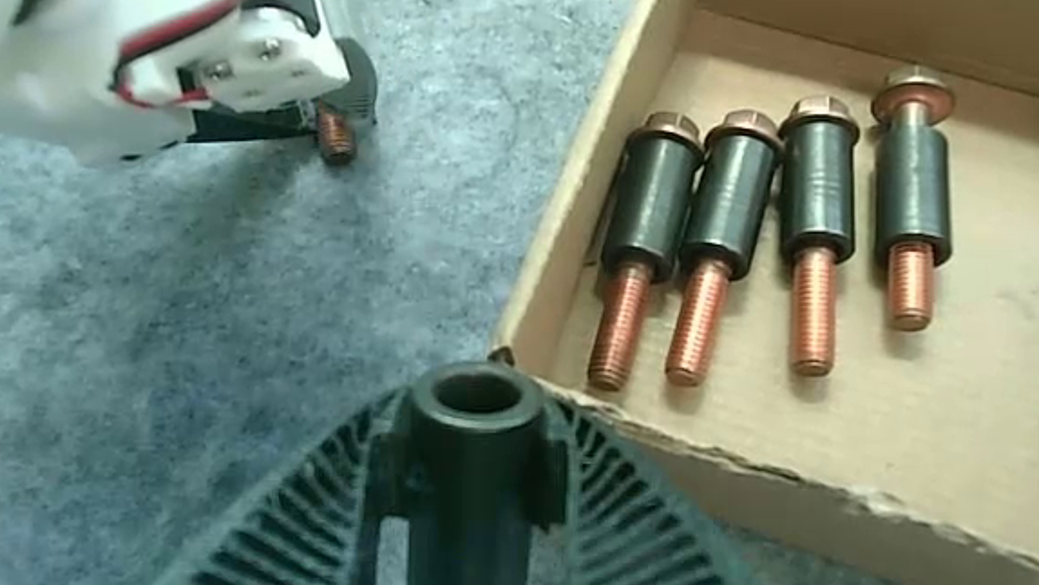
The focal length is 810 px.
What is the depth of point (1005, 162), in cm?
22.5
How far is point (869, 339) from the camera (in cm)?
19.9
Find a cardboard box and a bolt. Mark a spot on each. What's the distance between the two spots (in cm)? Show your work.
Cardboard box: at (920, 466), depth ~ 18.5 cm
Bolt: at (663, 151), depth ~ 20.5 cm
Offset across the image ~ 9.1 cm
Depth offset = 20.5 - 18.5 = 2.0 cm
Total distance = sqrt(offset across the image**2 + depth offset**2) = sqrt(9.1**2 + 2.0**2) = 9.3 cm
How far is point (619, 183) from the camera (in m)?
0.209
